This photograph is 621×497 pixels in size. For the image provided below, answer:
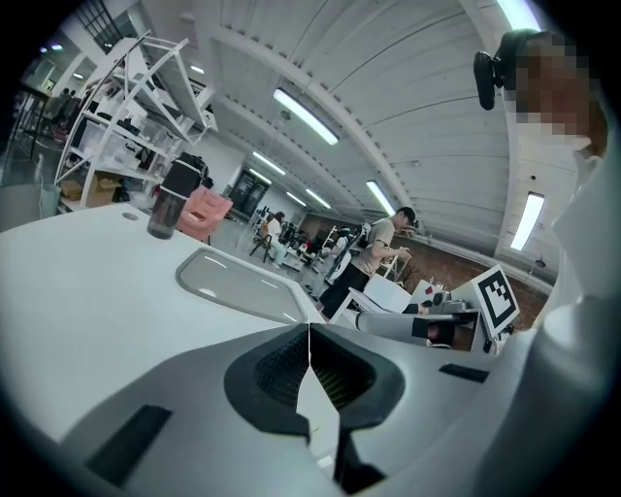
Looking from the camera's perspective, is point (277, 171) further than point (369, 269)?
Yes

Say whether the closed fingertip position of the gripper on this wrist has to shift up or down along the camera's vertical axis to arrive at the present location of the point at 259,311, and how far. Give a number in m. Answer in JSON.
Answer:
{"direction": "down", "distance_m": 0.100}

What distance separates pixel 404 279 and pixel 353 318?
9.147 ft

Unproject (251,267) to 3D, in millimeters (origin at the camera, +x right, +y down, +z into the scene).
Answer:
(-235, 75, 564)

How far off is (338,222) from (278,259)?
2673 mm

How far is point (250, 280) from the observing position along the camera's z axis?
46.8cm

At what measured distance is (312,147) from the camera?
122.22 inches

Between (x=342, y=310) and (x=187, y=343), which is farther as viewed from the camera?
(x=342, y=310)

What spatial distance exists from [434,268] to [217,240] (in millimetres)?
4946

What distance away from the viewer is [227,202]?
7.241 feet

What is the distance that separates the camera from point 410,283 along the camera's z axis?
315.2 cm

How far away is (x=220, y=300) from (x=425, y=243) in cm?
429.2

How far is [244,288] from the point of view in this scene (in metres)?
0.392

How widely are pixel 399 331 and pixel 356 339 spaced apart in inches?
3.60

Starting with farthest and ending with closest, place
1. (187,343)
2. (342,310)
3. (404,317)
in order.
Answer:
1. (342,310)
2. (187,343)
3. (404,317)

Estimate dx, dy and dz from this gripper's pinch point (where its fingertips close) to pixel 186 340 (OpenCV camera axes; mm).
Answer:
(-191, 82, 48)

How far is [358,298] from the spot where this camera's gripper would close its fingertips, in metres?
1.376

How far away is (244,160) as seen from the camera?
4683 millimetres

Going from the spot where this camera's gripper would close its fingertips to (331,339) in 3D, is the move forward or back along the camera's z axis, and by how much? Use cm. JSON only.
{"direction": "back", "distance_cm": 3.5}

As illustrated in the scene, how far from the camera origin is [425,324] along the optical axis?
0.372ft

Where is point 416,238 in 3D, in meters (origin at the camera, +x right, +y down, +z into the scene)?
(2.793, -0.279, 3.360)

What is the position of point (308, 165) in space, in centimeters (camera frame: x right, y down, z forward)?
(-6.9, -248.1, 401.1)

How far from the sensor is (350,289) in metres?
1.444

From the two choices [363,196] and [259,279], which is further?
[363,196]

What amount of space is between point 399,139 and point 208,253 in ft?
8.692

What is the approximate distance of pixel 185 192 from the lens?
0.329m

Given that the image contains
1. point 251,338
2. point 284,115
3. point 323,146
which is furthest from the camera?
point 323,146
